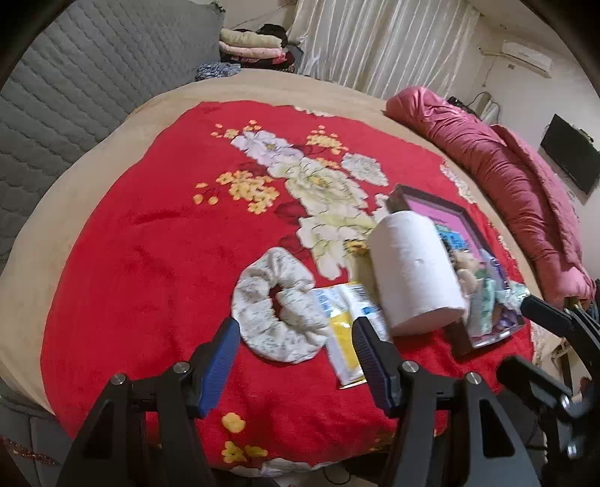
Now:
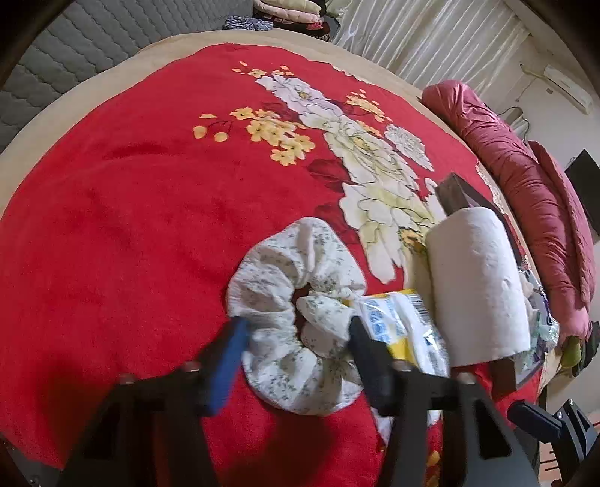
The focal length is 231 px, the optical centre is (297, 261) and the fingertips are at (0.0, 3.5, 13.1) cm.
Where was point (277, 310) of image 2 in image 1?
[261, 299]
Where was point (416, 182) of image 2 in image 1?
[366, 201]
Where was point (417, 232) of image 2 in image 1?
[362, 240]
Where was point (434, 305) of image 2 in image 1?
[376, 289]
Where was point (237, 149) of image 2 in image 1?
[225, 208]
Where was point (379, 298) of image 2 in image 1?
[326, 288]
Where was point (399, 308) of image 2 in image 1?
[341, 293]
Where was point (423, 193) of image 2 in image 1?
[371, 208]
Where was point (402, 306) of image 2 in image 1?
[344, 292]
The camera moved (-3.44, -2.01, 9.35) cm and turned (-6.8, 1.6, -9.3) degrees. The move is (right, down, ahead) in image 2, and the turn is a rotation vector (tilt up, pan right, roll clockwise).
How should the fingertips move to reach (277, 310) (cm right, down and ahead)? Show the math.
Match in image 1: (261, 299)
Lens distortion: small
Corrected for the turn = (261, 299) rotated by (6.8, -1.6, 9.3) degrees = (251, 265)
Parallax in y = 265 - 310 = -45 px
Pixels from centre = 265 - 261 = 4 px
Depth = (focal length * move down - pixels from centre * move ahead) / parallax = (231 * (-2.01) - 4 * 9.35) / (-45) = (-464.31 - 37.4) / (-45) = -501.71 / (-45) = 11.1 cm
Right of the camera = (x - centre x) * depth / focal length = (277 - 297) * 11.1 / 231 = -1.0 cm
Down from the camera = (y - centre y) * depth / focal length = (310 - 261) * 11.1 / 231 = 2.4 cm
From the fingertips = (right, down, depth) - fingertips = (-1.0, 2.4, 11.1) - (0.0, 3.5, 13.1) = (-1.0, -1.1, -2.0) cm
Between the fingers? maybe
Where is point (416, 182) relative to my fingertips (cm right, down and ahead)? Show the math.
Match in image 1: (366, 201)
Lens distortion: too large to triangulate
Depth ~ 26.7 cm
Right of the camera ~ 16.0 cm
Down from the camera ~ -10.7 cm
From the fingertips = (right, down, depth) - fingertips = (16.0, -10.7, 26.7) - (0.0, 3.5, 13.1) = (16.0, -14.2, 13.6) cm
Between the fingers? no
